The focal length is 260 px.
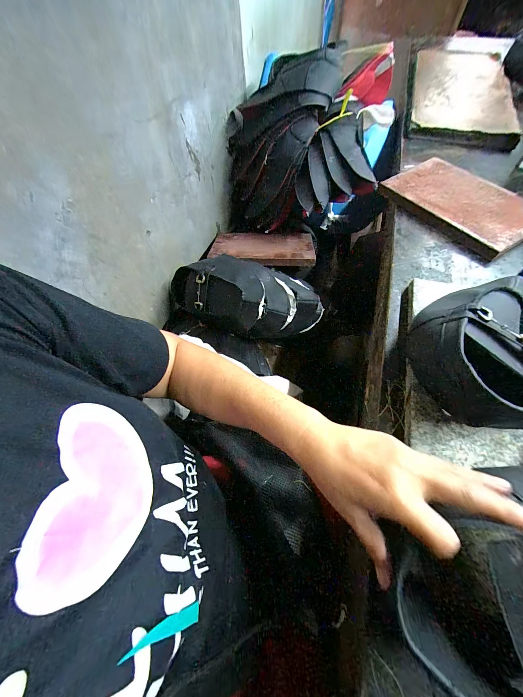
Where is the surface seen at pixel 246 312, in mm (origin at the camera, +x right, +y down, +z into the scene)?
(-30, -71, 509)

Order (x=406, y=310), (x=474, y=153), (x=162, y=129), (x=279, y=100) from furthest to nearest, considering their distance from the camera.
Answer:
1. (x=474, y=153)
2. (x=279, y=100)
3. (x=162, y=129)
4. (x=406, y=310)

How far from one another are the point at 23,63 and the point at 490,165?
2.959 ft

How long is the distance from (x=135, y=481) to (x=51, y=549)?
0.071 metres

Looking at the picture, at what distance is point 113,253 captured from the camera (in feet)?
1.507

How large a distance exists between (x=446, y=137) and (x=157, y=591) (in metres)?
1.040

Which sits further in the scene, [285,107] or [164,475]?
[285,107]

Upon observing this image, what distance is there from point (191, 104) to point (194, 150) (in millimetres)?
83

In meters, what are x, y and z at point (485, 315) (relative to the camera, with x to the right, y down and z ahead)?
(0.270, -0.040, 0.322)

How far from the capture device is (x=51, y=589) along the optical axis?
5.61 inches

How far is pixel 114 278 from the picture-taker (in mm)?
480

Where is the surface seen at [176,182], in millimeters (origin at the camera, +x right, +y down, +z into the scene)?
(-189, -366, 572)

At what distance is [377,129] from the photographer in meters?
0.699

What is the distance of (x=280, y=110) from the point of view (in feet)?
2.045

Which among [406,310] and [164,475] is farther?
[406,310]

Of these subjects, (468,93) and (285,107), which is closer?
(285,107)

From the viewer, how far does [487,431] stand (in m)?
0.315

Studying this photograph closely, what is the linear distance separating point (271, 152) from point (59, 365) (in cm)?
70.7

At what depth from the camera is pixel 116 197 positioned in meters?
0.431

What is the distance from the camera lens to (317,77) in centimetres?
56.9

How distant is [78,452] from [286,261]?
60.6 centimetres

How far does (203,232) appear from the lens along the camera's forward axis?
0.702m

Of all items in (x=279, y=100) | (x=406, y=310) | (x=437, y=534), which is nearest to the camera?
(x=437, y=534)
